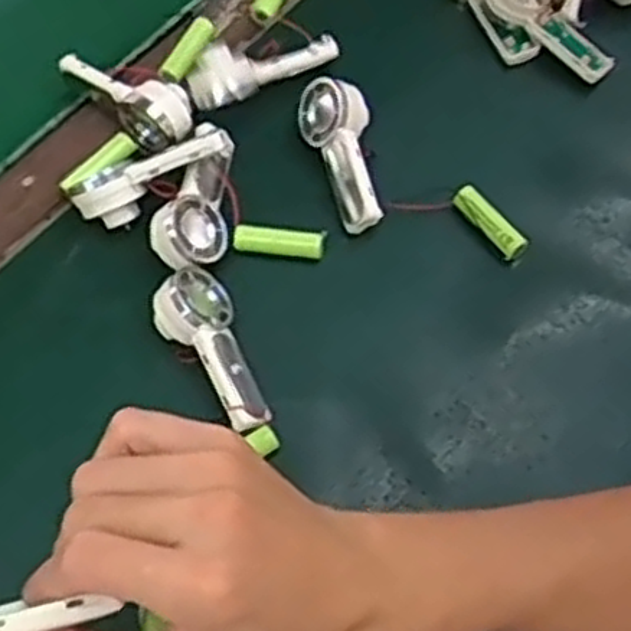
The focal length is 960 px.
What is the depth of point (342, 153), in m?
0.55
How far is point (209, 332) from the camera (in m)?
0.50
